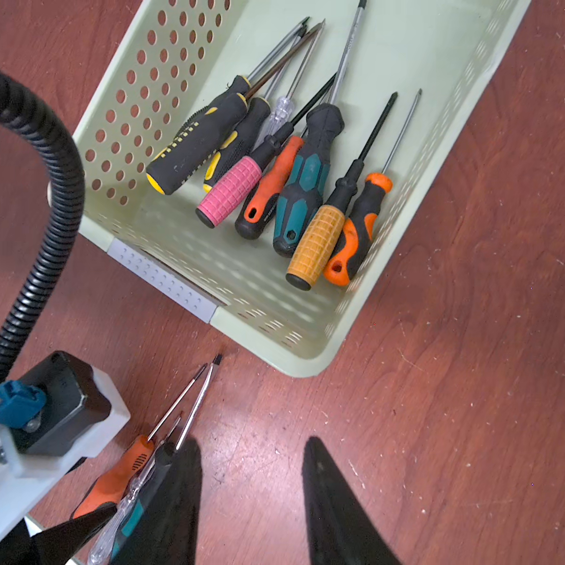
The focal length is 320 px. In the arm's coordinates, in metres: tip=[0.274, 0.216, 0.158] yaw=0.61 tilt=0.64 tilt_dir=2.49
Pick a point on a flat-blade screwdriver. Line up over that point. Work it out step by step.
Flat-blade screwdriver: pixel (300, 201)
Where the gripper would land: (303, 380)
Offset right in the picture: about 0.002 m
Offset up in the picture: about 0.120 m
Picture right, in the arm's axes = (cos(yaw), sin(yaw)) = (cos(0.61), sin(0.61)) = (0.820, 0.573)
Picture up, in the arm's axes = (-sin(yaw), cos(yaw)) = (-0.573, 0.820)
Move = offset right * picture right + offset up * picture up = 0.002 * (0.820, 0.573) + 0.120 * (-0.573, 0.820) = (-0.067, 0.100) m
New position = tip + move = (0.274, 0.216) + (-0.067, 0.100) = (0.207, 0.316) m
Length of the move = sqrt((-0.067)^2 + 0.100^2) = 0.120 m
Lined up before moving (within 0.02 m)? 0.120 >= 0.02, so no
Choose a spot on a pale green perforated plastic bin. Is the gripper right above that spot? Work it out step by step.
Pale green perforated plastic bin: pixel (435, 45)
Where the gripper would land: (303, 380)
Offset right in the picture: about 0.105 m
Offset up in the picture: about 0.240 m
Picture right, in the arm's axes = (cos(yaw), sin(yaw)) = (cos(0.61), sin(0.61)) = (0.820, 0.573)
Picture up, in the arm's axes = (-sin(yaw), cos(yaw)) = (-0.573, 0.820)
Move = offset right * picture right + offset up * picture up = 0.105 * (0.820, 0.573) + 0.240 * (-0.573, 0.820) = (-0.051, 0.257) m
New position = tip + move = (0.274, 0.216) + (-0.051, 0.257) = (0.223, 0.473) m
Length of the move = sqrt((-0.051)^2 + 0.257^2) = 0.262 m
Lined up (within 0.02 m)? 0.262 >= 0.02, so no
